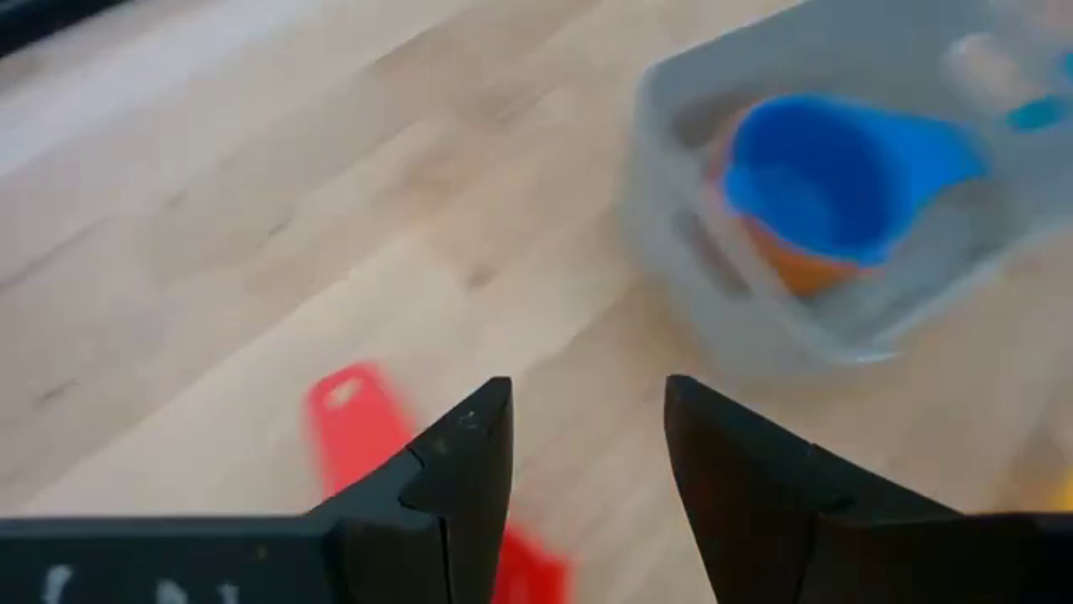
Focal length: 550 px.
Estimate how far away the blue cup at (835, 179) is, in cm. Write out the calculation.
Real size ≈ 9.0 cm
Opposite edges: (728, 157), (930, 199)
Apparent size = √((930 - 728)² + (199 - 157)²) = 206 px
Depth = focal length · real size / apparent size = 550 · 9.0 / 206 = 24.0 cm
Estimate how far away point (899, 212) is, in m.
0.22
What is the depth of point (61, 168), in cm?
25.3
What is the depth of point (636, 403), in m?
0.24
